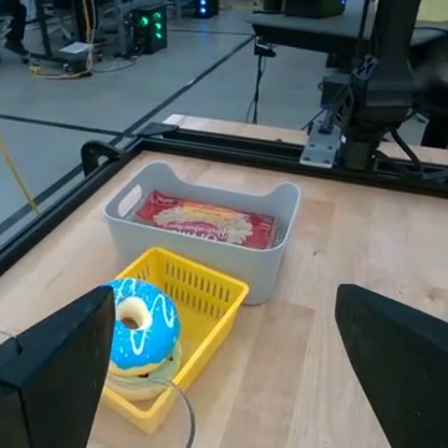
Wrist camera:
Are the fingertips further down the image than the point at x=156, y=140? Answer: yes
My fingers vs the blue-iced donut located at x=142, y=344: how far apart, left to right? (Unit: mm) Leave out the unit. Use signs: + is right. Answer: -44
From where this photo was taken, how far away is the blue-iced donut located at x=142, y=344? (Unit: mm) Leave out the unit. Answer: 307
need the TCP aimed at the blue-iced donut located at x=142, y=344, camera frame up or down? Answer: down
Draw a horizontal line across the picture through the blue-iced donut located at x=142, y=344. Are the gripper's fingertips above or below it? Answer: above
